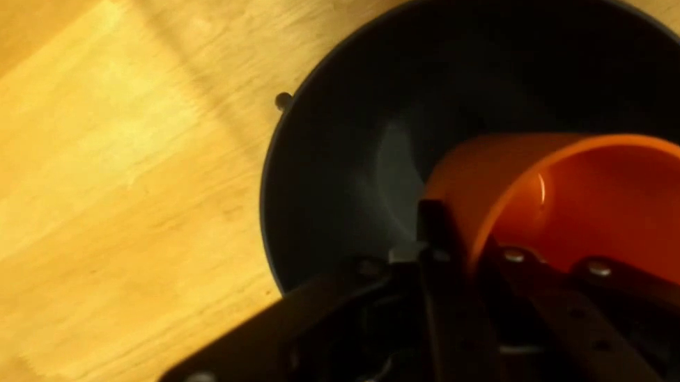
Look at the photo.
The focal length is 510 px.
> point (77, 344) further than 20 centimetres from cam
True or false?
True
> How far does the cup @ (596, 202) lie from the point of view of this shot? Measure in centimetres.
19.3 centimetres
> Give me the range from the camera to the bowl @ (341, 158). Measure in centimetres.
22.9 centimetres
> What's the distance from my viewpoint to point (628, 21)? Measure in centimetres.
15.4 centimetres
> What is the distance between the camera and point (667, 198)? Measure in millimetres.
161 millimetres
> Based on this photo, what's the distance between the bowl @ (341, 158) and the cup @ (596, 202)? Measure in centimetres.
10.6 centimetres
